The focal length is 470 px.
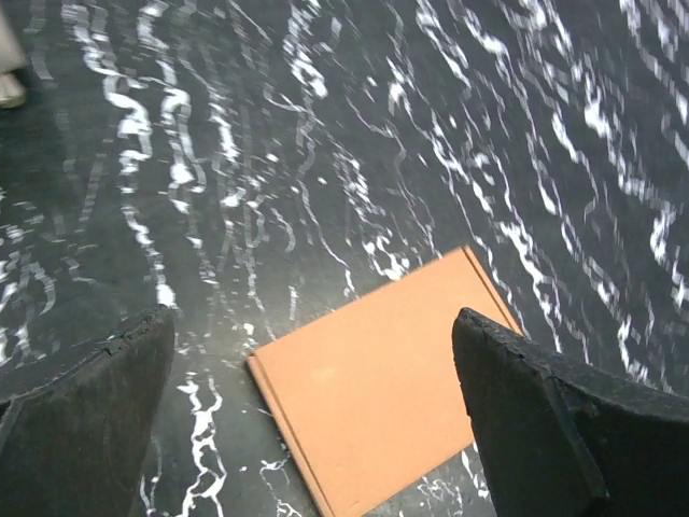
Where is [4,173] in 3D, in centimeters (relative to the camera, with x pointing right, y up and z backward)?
(-26.9, 6.7, -35.2)

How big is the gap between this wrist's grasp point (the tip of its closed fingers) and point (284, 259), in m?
0.240

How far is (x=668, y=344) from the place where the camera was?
1.475 feet

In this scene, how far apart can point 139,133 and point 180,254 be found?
4.58 inches

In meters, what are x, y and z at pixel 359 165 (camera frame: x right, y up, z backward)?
(0.013, 0.085, -0.431)

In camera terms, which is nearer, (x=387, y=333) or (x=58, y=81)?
(x=387, y=333)

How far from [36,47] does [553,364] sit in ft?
1.565

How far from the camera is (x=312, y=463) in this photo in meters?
0.311

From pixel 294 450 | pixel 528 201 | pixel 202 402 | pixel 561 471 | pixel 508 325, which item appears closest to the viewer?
pixel 561 471

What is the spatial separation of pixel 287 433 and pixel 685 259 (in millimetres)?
438

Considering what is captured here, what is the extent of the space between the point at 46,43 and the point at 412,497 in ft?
1.602

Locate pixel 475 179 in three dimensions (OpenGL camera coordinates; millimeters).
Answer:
(125, 76, -457)

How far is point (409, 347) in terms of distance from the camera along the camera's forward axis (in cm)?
35.2

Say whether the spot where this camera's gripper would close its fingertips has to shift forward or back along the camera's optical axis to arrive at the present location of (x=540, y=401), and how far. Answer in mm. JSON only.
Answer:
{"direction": "back", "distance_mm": 56}

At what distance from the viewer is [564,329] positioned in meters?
0.428

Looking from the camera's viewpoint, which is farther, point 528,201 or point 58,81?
point 528,201

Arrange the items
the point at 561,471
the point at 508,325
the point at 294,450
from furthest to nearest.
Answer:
the point at 508,325
the point at 294,450
the point at 561,471

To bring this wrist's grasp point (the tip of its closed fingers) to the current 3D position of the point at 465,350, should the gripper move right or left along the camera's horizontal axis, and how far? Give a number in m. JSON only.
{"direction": "right", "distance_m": 0.046}

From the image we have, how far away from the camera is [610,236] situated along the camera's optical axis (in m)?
0.474

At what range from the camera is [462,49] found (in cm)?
50.8

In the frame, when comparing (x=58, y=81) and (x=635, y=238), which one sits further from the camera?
(x=635, y=238)

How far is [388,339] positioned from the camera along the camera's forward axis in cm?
35.1

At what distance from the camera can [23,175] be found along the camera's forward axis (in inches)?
13.96

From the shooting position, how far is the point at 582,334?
43.1cm

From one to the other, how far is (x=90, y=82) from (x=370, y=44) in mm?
271

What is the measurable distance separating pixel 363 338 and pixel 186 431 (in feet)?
0.473

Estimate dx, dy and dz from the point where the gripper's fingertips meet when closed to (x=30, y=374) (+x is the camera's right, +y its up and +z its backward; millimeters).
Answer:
(-50, -3, 63)
